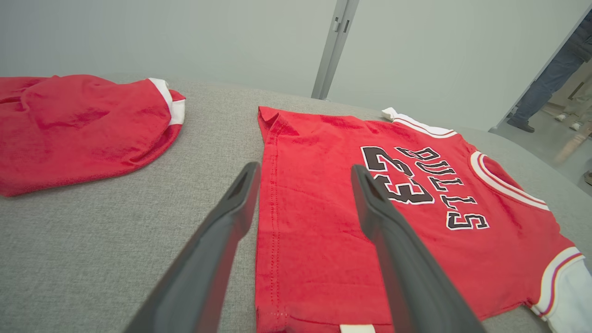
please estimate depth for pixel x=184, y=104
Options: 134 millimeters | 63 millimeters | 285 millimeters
285 millimeters
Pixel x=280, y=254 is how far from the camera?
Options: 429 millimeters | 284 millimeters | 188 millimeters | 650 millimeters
188 millimeters
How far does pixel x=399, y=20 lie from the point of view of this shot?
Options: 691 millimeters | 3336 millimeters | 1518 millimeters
691 millimeters
